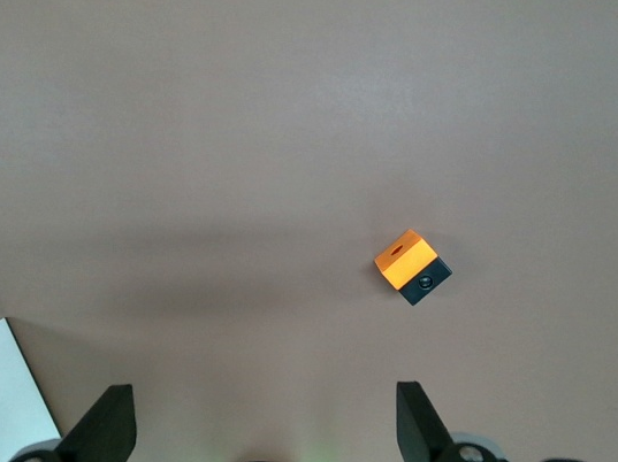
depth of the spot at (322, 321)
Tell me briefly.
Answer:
Approximately 688 mm.
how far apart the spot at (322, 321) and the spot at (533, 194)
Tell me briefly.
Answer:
Around 360 mm, point to point.
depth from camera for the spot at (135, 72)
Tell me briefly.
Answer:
It's roughly 622 mm from the lens.
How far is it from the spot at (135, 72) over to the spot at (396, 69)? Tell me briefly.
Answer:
Estimated: 369 mm.
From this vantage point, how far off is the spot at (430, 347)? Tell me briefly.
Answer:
694 mm from the camera.
